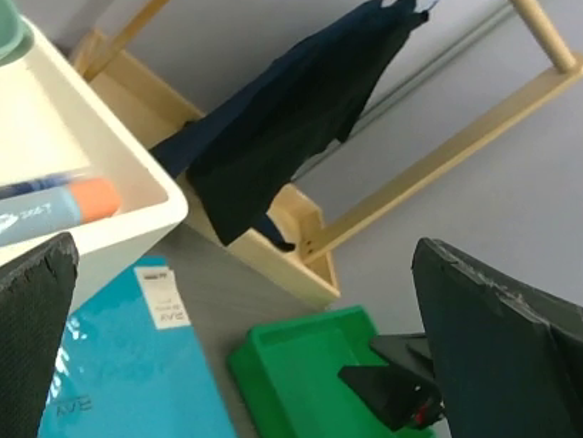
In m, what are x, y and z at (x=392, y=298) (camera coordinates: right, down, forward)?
(0.191, 0.150, 1.088)

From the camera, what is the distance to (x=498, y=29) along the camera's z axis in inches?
43.54

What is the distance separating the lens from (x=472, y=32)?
111.5cm

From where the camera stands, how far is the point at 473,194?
1048 millimetres

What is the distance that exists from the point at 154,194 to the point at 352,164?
929mm

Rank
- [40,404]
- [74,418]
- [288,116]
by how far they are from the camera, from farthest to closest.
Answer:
[288,116] > [74,418] > [40,404]

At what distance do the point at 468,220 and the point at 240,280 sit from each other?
0.445 metres

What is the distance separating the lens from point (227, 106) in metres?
0.644

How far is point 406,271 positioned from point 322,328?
233mm

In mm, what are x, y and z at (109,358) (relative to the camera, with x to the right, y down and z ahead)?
(-181, 138, 556)

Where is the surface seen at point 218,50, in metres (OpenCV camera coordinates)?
(-0.130, -0.300, 0.975)

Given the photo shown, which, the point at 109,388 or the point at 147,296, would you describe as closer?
the point at 109,388

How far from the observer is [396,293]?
108.7cm

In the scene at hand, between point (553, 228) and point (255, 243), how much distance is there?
495mm

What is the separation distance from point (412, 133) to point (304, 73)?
48.9cm

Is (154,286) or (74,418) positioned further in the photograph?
(154,286)

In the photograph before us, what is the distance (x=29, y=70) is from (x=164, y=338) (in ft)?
1.214

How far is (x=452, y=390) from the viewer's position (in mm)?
128

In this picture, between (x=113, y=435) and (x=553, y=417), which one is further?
(x=113, y=435)

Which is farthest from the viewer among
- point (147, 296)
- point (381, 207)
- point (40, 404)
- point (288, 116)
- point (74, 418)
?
point (381, 207)

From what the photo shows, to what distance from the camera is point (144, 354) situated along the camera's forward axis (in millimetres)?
597

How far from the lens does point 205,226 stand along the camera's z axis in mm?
853

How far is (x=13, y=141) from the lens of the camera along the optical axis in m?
0.296
